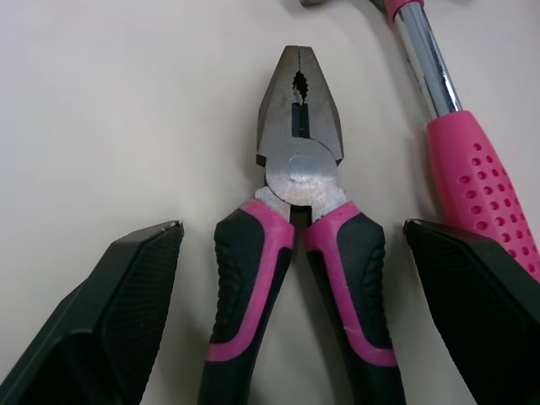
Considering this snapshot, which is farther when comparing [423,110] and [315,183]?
[423,110]

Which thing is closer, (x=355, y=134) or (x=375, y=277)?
(x=375, y=277)

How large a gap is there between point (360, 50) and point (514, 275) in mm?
97

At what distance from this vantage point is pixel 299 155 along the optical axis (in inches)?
3.77

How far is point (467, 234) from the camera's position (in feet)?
0.259

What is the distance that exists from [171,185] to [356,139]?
0.214 feet

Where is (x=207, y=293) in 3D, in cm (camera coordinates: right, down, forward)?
(-1.8, 2.6, 10.3)

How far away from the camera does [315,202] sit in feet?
0.302

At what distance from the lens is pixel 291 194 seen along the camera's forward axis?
9.3 cm

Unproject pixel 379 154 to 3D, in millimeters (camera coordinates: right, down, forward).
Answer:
(39, -18, 115)

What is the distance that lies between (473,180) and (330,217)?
0.150 feet

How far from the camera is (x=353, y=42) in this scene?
0.411 feet

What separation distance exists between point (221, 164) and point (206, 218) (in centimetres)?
1.9

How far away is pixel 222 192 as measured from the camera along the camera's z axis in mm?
111

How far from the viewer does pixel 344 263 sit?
0.280ft

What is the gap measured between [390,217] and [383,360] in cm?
4.7

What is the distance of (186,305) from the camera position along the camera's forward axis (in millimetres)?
101

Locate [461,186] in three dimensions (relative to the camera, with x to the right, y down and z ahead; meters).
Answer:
(0.058, -0.006, 0.098)

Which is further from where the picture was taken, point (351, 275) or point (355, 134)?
point (355, 134)

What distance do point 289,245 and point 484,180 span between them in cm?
6.1

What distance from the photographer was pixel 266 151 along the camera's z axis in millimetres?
96
